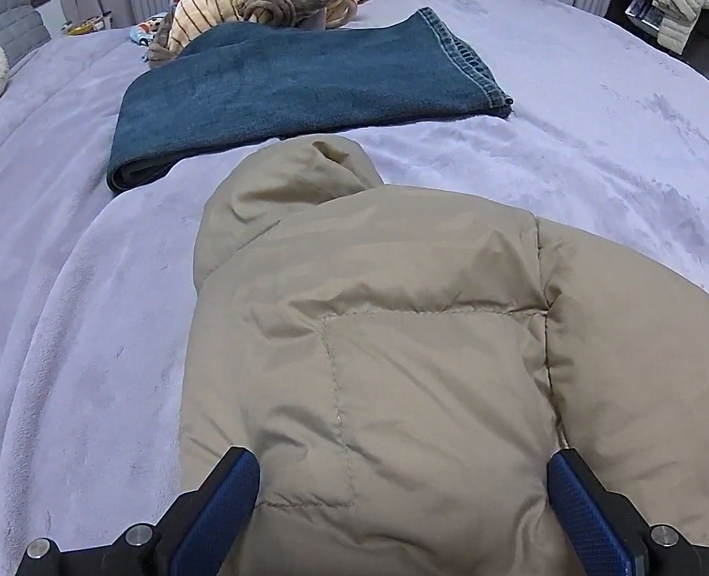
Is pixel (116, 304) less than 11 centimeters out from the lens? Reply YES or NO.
NO
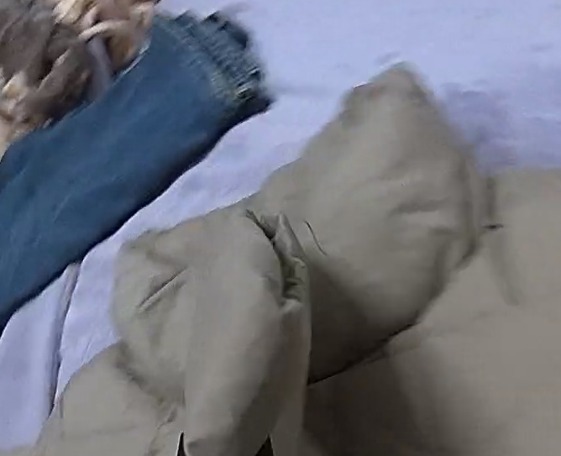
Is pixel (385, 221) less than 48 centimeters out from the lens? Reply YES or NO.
YES
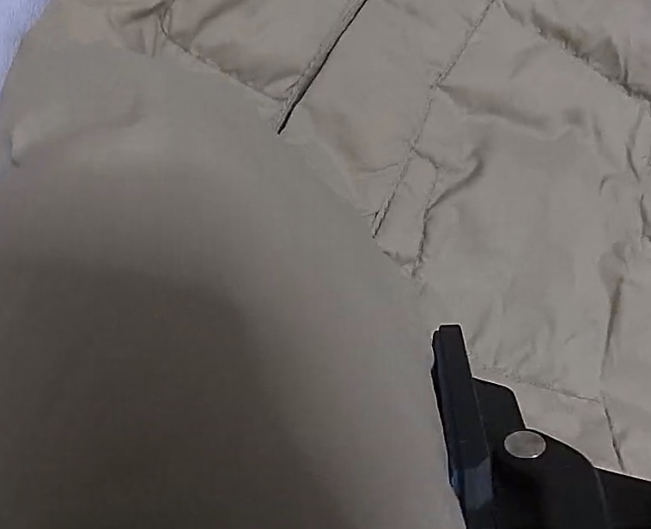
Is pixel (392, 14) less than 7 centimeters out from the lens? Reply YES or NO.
NO
